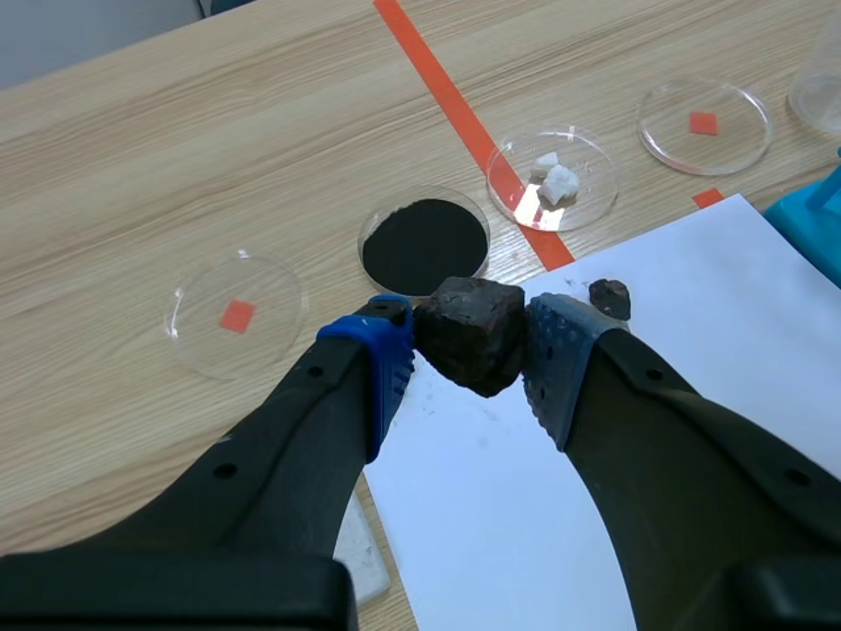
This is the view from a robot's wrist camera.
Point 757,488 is 216 mm above the table.
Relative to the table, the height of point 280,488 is 210 mm.
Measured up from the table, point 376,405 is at 169 mm.
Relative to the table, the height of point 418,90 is 0 mm.
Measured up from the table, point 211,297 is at 0 mm.
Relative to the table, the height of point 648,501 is 188 mm.
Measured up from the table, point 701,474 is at 205 mm.
